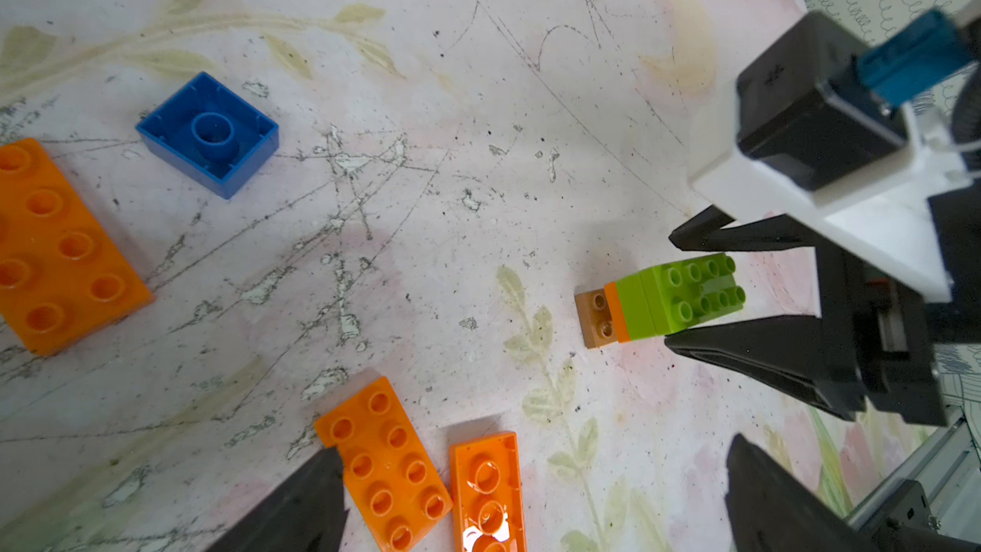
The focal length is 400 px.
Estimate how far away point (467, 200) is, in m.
0.229
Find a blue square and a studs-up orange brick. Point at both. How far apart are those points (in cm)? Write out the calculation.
Blue square: at (205, 131), depth: about 15.9 cm
Studs-up orange brick: at (392, 480), depth: about 16.9 cm
Gap across the image: about 15.2 cm
Depth gap = 16.9 - 15.9 = 1.0 cm
Total distance = sqrt(gap across the image^2 + depth gap^2) = sqrt(15.2^2 + 1.0^2) = 15.2 cm
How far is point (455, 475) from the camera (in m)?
0.179
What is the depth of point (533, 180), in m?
0.257
